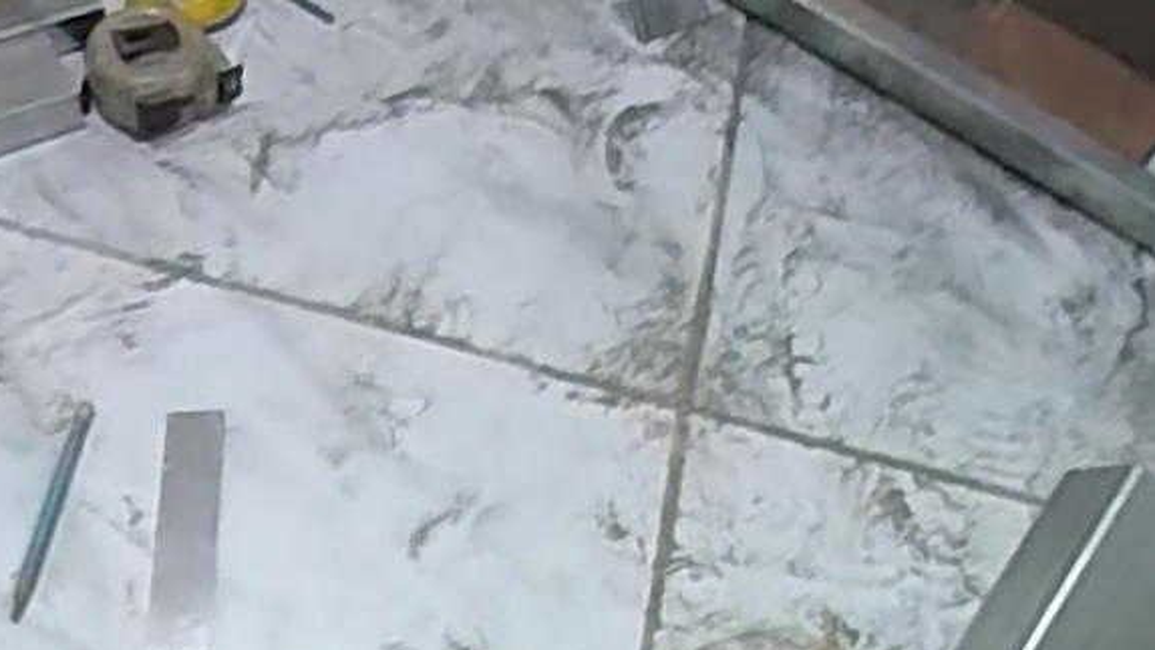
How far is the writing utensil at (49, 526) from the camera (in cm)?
56.4
